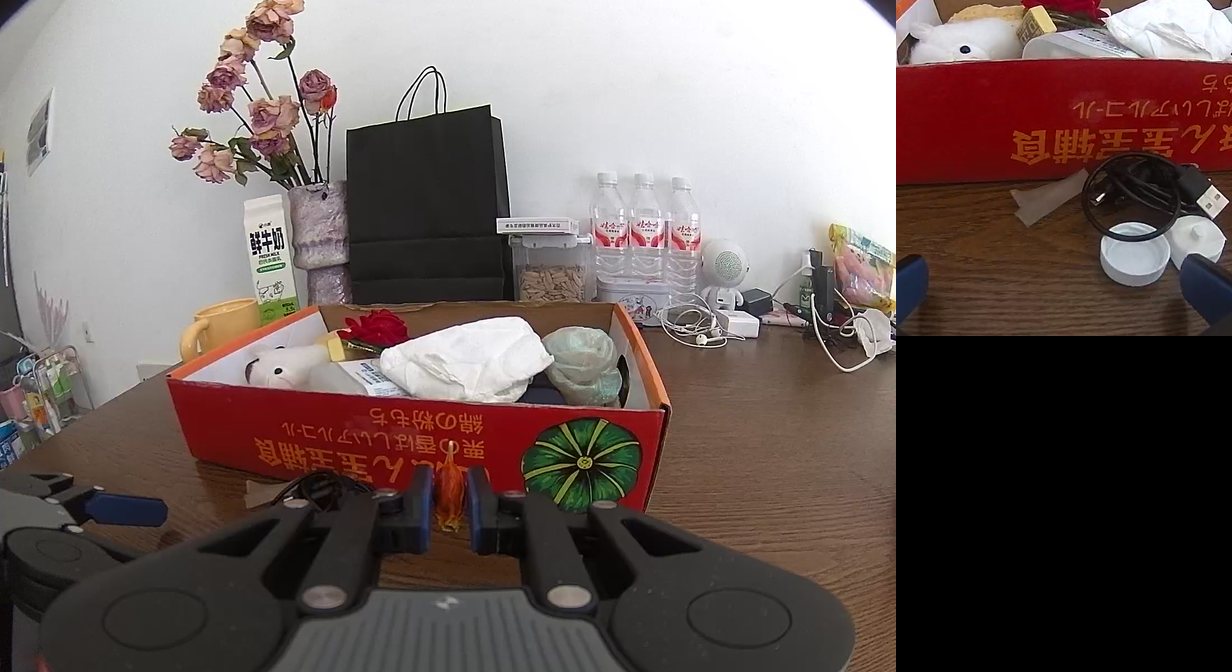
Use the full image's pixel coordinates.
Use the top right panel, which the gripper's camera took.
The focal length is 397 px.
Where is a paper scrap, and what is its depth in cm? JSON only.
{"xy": [1044, 201], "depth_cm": 19.3}
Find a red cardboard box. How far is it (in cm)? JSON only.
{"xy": [1110, 113], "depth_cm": 18.9}
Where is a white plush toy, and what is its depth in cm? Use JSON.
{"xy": [972, 42], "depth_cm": 24.1}
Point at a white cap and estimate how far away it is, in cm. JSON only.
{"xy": [1134, 258], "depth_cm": 15.9}
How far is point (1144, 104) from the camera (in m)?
0.187
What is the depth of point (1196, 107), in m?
0.190
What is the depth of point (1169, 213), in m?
0.178
